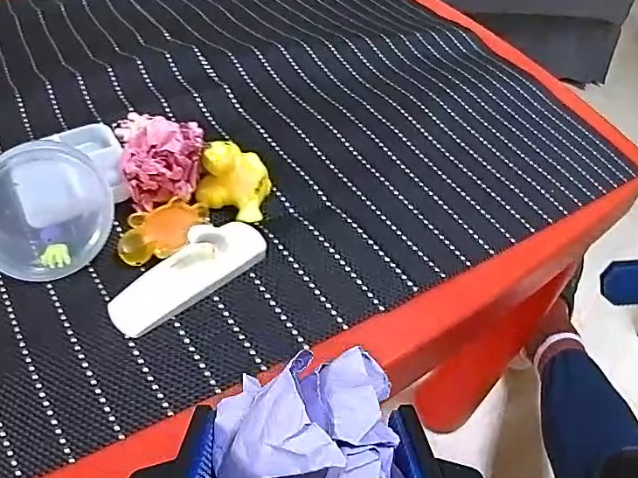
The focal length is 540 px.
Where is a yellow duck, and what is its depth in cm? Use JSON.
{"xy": [238, 179], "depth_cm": 24.1}
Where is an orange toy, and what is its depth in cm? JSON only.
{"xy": [160, 231], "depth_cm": 22.7}
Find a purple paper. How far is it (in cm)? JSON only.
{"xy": [306, 447], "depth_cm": 9.3}
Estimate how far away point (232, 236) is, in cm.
23.4
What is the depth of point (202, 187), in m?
0.247
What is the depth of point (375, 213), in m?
0.273
